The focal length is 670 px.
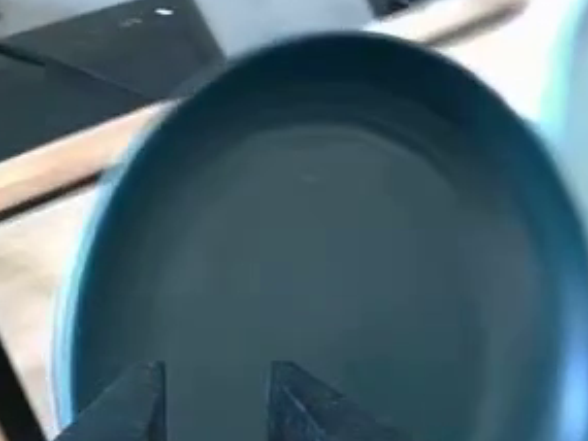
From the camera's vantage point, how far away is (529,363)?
0.864ft

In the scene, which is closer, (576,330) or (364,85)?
(364,85)

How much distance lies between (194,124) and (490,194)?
0.389 ft

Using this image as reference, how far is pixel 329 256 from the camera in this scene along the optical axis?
0.234m

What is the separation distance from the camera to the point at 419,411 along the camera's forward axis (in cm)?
24.9

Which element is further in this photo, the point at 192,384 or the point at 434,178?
the point at 434,178

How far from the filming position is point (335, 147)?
232mm

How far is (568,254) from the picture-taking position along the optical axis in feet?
0.857

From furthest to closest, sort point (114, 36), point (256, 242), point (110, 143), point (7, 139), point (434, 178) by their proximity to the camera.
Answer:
point (114, 36)
point (7, 139)
point (110, 143)
point (434, 178)
point (256, 242)

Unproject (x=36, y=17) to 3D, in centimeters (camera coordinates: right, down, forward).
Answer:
(-47.9, -38.0, 120.7)

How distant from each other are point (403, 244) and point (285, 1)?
1.330 m

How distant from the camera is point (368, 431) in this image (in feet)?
0.263

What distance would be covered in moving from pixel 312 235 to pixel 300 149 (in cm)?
2.9

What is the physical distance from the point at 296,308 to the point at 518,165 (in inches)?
3.71

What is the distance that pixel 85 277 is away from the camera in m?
0.163

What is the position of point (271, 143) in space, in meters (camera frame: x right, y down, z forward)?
(-0.008, -0.024, 0.217)

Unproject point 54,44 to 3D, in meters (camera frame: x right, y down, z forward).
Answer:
(-0.274, -0.203, 0.746)

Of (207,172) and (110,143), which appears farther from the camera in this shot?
(110,143)

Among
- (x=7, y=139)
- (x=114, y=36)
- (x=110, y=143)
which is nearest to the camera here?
(x=110, y=143)

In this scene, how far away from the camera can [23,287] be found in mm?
210

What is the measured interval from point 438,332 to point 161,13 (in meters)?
0.677

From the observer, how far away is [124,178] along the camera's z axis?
172 millimetres

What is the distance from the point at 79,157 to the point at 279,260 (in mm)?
192
